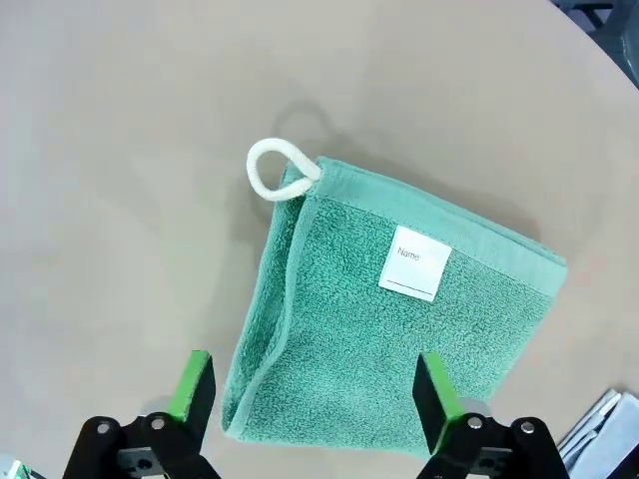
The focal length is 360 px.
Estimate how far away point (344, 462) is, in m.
0.267
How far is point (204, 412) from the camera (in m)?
0.104
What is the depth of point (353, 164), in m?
0.176
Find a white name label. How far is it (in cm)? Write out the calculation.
Location: (414, 262)
Edge pixels: (405, 294), (425, 235)
Size in pixels = sqrt((425 - 405)**2 + (294 - 235)**2) = 62 px
Real size ~ 3.1 cm
Depth = focal length * real size / size in pixels = 360 * 3.1 / 62 = 18.0 cm
